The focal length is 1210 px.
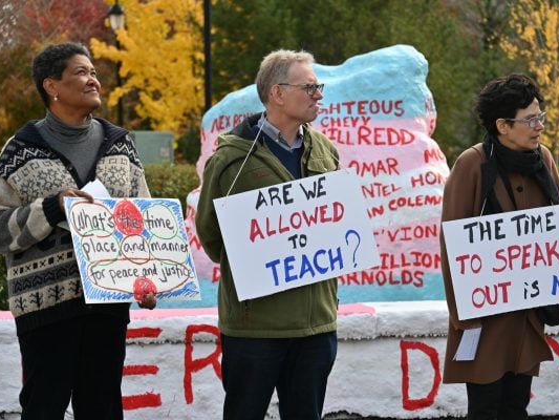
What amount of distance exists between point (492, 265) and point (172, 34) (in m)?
31.0

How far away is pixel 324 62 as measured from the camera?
20.6 metres

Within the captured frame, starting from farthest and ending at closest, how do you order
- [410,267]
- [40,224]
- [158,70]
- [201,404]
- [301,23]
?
[158,70] > [301,23] > [410,267] > [201,404] > [40,224]

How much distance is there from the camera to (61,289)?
4489mm

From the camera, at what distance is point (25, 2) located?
29.0 meters

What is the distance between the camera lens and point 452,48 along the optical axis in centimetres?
2072

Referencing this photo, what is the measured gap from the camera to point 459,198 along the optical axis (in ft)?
15.7

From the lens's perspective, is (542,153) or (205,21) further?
(205,21)

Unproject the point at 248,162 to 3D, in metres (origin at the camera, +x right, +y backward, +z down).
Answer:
(-0.12, -4.54, -0.18)

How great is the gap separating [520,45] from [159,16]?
831cm

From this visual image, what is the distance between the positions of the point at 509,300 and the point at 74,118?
183cm

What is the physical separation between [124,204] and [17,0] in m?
24.1

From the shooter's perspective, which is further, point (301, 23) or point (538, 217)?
point (301, 23)

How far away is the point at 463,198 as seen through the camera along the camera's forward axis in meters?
4.78

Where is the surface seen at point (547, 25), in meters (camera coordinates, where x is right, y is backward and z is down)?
(5.33, -23.98, -3.66)

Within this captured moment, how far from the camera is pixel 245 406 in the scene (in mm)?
4525

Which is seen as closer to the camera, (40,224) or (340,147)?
(40,224)

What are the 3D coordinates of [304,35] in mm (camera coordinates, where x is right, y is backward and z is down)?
(434, -20840, -3009)

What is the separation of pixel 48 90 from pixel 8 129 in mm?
24603

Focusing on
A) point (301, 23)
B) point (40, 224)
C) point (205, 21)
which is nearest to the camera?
point (40, 224)

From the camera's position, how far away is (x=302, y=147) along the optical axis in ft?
15.3

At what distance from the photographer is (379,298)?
325 inches

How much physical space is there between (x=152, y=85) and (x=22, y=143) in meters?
23.9
